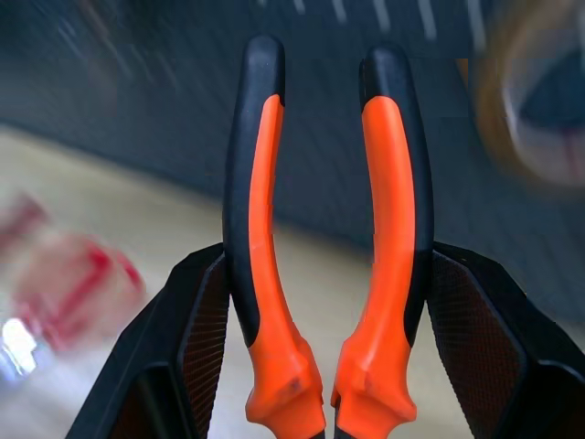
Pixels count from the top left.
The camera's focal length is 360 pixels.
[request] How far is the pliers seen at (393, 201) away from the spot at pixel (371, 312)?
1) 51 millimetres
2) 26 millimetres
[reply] 2
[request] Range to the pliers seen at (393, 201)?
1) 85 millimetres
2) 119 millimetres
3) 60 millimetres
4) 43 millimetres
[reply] 1
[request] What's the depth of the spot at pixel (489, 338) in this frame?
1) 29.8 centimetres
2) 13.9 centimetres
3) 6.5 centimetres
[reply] 3
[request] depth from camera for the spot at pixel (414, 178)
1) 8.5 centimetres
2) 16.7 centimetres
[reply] 1
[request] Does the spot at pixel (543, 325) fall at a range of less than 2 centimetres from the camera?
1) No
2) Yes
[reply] 1
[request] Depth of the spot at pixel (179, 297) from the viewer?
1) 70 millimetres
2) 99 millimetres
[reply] 1
